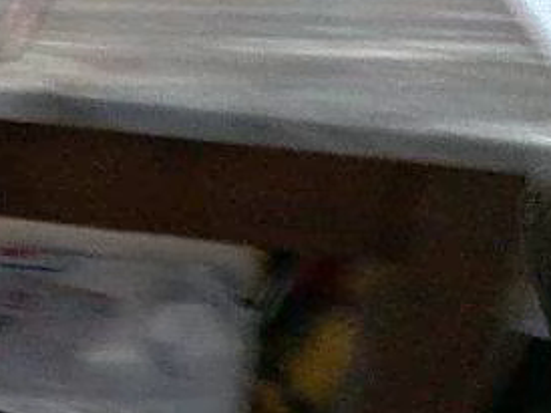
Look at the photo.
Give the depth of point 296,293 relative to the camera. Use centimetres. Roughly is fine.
Roughly 99cm.
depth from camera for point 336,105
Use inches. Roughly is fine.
14in or so.
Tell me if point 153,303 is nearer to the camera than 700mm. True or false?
false
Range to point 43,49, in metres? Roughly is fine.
Looks like 0.36m.
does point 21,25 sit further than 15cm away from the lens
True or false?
true
